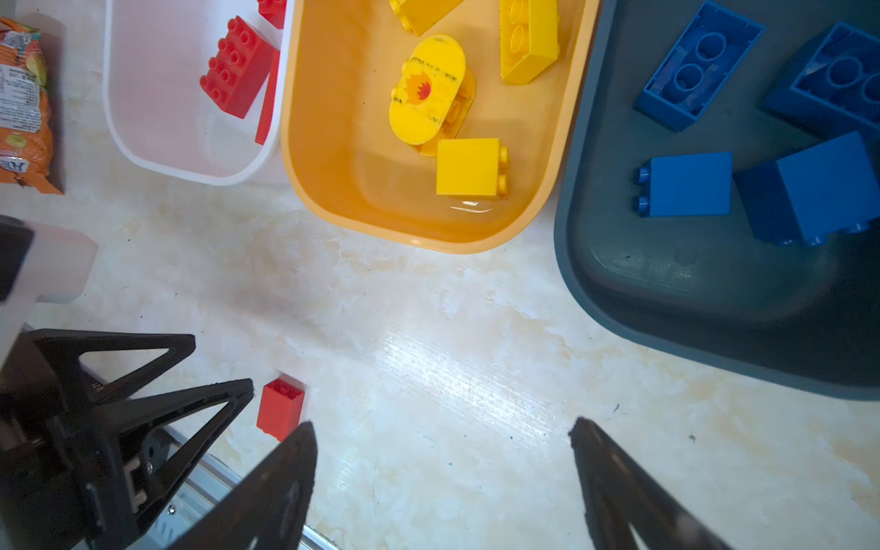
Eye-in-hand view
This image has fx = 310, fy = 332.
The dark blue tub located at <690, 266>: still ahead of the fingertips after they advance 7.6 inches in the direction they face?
no

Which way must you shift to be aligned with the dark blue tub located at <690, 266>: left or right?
right

